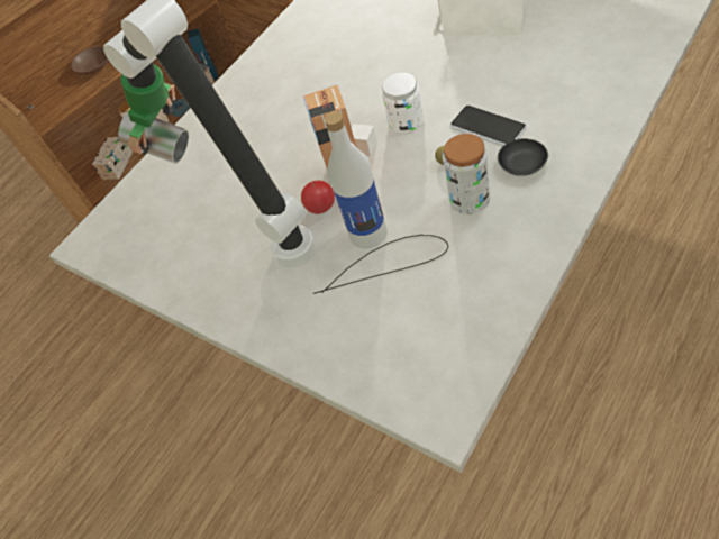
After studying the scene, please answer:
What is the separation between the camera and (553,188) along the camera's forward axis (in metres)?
1.345

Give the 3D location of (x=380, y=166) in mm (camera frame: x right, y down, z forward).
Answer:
(44, -215, 1472)

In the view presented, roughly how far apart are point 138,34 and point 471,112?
0.739 metres

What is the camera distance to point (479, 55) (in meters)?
1.617

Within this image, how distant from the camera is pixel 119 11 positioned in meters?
2.223

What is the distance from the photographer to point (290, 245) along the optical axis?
1328 millimetres

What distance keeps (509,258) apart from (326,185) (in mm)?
387

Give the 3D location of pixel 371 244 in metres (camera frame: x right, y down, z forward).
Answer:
(0.023, -0.048, 1.340)

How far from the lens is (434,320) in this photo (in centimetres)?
122.6

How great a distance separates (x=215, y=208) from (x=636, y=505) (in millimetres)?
1226

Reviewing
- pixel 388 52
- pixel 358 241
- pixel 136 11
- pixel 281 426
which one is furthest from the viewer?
pixel 281 426

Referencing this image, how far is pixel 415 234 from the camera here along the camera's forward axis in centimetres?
134.7

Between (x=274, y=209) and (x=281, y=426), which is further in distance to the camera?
(x=281, y=426)

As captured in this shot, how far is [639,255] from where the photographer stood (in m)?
2.115

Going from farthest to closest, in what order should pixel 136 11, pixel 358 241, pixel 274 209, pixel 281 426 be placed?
pixel 281 426, pixel 358 241, pixel 274 209, pixel 136 11

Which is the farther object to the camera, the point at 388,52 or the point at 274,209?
the point at 388,52

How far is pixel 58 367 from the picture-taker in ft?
7.572

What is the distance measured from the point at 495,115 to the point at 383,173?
270 mm

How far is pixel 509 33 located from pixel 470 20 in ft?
0.315

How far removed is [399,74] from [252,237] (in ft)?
1.504

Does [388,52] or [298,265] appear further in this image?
[388,52]

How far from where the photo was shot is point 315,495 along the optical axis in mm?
1881

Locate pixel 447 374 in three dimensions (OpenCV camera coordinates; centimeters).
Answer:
(14.6, 17.4, 116.0)
